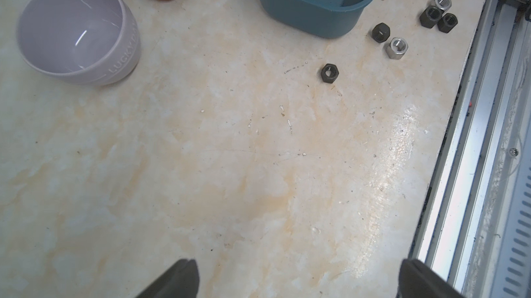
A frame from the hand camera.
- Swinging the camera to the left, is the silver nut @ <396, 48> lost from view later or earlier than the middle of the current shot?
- Earlier.
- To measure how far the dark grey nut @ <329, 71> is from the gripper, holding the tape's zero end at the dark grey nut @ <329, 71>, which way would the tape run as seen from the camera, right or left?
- Left.
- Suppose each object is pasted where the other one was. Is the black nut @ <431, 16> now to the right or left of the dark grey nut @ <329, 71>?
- Left.
